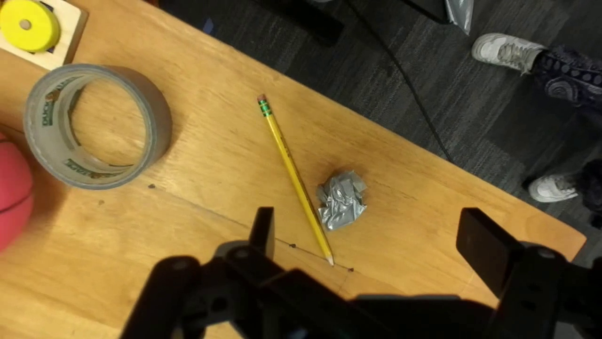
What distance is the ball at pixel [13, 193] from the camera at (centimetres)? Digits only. 25.3
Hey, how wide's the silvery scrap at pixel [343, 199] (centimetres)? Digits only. 4.8
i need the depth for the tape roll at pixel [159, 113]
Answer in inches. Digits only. 10.6
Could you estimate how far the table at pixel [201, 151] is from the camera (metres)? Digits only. 0.312
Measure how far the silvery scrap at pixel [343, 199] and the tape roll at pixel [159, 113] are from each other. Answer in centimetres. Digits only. 17.2
